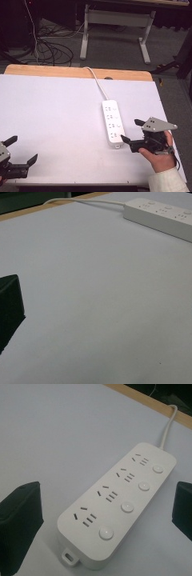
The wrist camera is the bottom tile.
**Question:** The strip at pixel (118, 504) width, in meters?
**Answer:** 0.065 meters.

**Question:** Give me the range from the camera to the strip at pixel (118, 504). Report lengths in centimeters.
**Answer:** 20.3 centimeters.

